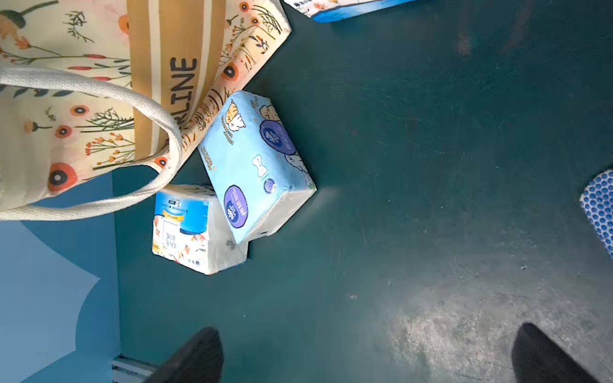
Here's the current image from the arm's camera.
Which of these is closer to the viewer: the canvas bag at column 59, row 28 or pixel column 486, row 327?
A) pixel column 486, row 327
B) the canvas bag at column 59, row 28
A

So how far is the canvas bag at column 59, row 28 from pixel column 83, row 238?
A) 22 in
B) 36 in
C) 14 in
A

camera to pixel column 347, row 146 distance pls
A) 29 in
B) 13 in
B

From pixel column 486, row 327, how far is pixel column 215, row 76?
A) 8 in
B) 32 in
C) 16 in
C

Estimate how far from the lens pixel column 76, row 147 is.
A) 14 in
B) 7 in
A

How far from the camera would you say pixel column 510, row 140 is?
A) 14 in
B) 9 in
B

